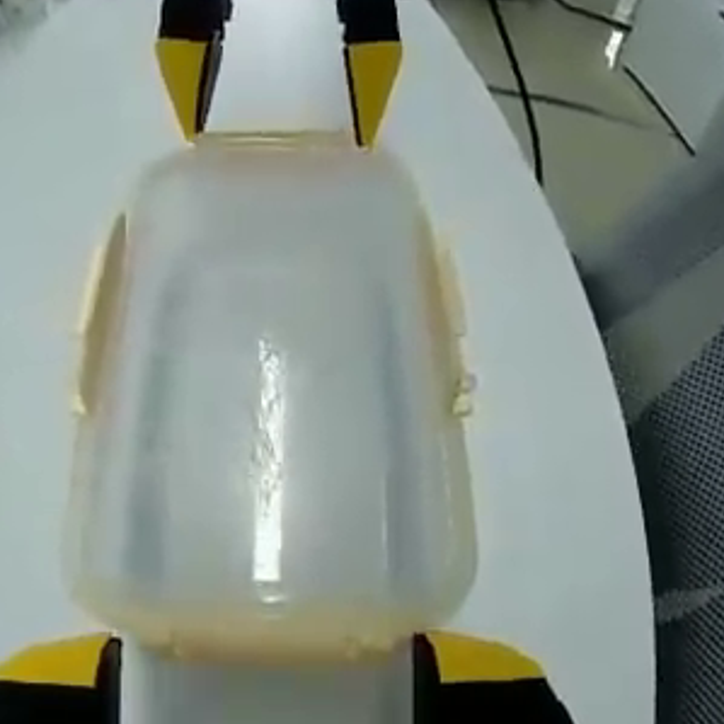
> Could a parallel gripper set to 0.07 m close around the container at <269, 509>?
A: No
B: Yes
A
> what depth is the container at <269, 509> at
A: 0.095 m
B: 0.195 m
B
